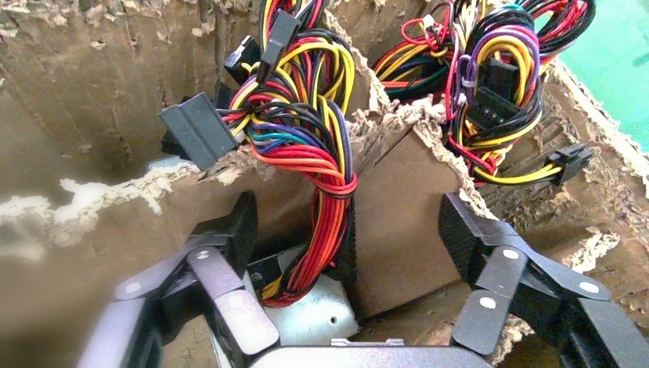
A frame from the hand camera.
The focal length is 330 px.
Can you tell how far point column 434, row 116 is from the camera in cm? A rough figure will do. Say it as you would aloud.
sixteen centimetres
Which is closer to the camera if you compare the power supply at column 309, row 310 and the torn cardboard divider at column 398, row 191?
the torn cardboard divider
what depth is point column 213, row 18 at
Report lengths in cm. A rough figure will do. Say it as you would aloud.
sixteen centimetres
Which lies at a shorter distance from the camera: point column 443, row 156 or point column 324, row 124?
point column 324, row 124
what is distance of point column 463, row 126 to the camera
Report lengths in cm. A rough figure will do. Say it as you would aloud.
sixteen centimetres
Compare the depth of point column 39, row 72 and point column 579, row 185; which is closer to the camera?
point column 39, row 72
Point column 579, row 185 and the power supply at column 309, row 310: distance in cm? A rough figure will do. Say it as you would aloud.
seventeen centimetres
